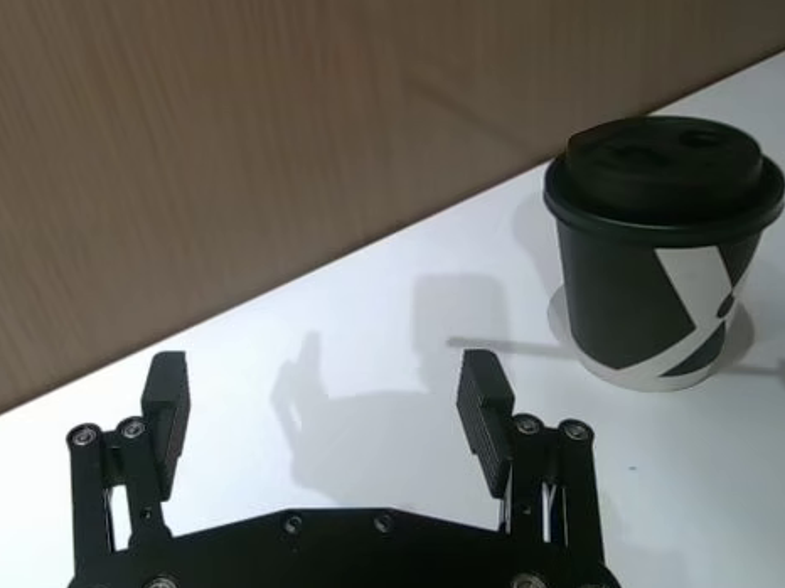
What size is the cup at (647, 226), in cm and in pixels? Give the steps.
True span ≈ 12.3 cm
Edges: (587, 368), (694, 119)
Span in the image = √((694 − 587)² + (368 − 119)²) = 271 px
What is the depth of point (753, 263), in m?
0.35
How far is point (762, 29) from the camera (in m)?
0.57
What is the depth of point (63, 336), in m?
0.38
